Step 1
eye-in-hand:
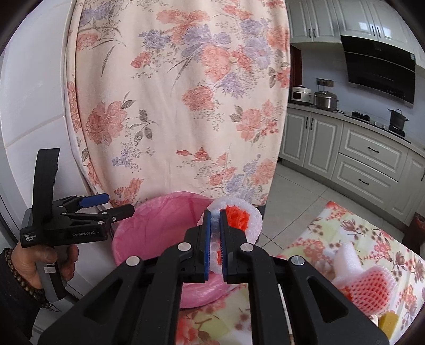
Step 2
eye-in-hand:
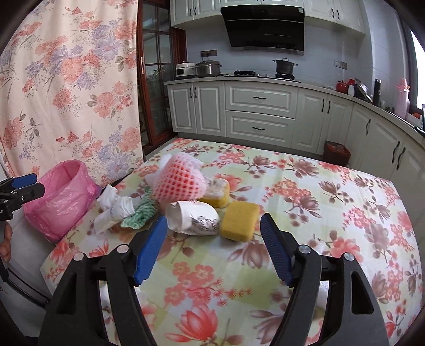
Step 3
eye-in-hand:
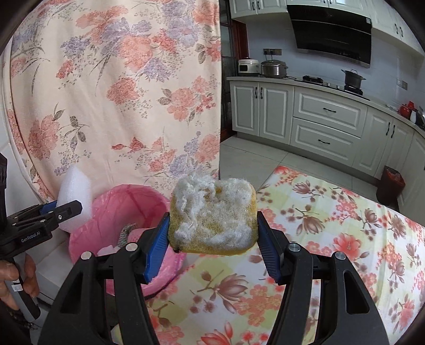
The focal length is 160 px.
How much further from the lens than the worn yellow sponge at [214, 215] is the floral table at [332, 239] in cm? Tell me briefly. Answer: Approximately 15.5 cm.
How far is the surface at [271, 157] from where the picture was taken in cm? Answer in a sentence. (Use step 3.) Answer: The depth is 162.3 cm.
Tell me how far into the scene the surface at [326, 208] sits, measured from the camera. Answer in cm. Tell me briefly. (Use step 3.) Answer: 31.7 cm.
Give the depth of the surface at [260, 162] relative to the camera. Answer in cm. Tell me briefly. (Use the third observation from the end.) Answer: 61.2 cm.
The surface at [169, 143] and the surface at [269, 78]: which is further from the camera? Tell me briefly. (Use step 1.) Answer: Farther: the surface at [269, 78]
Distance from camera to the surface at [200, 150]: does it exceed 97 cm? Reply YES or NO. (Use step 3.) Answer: NO.
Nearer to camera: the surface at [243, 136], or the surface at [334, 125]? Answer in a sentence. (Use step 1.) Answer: It's the surface at [243, 136].
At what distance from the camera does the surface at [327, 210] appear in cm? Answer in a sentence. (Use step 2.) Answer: The surface at [327, 210] sits about 26.6 cm away.
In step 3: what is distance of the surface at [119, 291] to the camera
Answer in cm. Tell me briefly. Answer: 4.2 cm.
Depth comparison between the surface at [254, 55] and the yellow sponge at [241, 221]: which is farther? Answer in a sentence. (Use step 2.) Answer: The surface at [254, 55] is the farther one.
